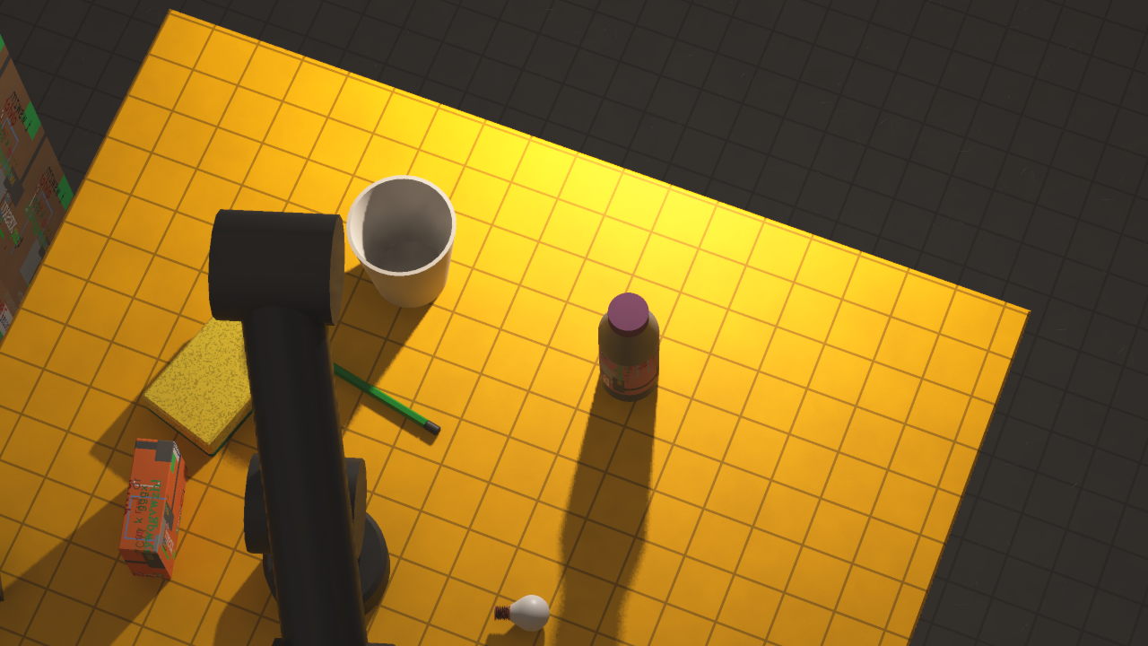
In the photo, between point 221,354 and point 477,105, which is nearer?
point 221,354

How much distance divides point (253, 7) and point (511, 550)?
3.644 ft

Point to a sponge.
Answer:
(205,388)

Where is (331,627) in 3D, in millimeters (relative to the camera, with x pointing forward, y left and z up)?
(1779, 153, -192)

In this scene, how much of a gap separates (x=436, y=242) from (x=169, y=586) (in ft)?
1.10

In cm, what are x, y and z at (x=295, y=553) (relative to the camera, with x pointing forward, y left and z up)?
(177.6, 17.5, -14.5)

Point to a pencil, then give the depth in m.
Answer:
[387,399], 2.156 m

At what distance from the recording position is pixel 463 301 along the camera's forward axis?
2.19m

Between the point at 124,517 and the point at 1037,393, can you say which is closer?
the point at 124,517

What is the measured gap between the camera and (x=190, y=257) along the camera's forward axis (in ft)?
7.26

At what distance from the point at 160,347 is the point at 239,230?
0.44 m

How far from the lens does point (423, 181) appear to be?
212.9cm

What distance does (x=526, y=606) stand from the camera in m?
2.07

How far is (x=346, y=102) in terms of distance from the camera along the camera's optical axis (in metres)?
2.26

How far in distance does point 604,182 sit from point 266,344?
523 millimetres

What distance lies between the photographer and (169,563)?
2.10 metres

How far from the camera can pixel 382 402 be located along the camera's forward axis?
2.16 meters

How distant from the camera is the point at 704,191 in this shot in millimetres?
2959

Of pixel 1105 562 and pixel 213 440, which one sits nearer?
pixel 213 440
